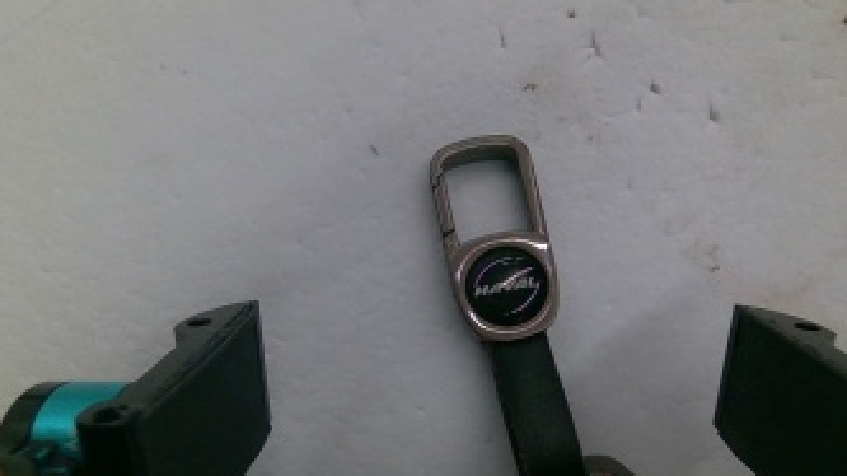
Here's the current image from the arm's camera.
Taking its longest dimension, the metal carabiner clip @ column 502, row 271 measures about 4.3 centimetres.
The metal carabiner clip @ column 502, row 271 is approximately 2.1 centimetres in width.
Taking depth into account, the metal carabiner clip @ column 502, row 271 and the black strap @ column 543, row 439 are 3.2 centimetres apart.
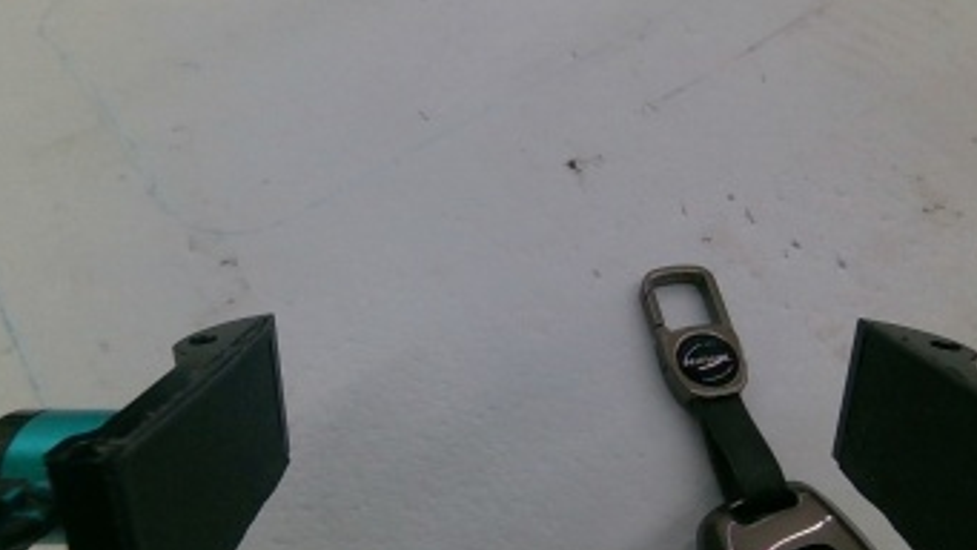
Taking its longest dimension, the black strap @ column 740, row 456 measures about 2.9 centimetres.
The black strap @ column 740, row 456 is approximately 1.3 centimetres in width.
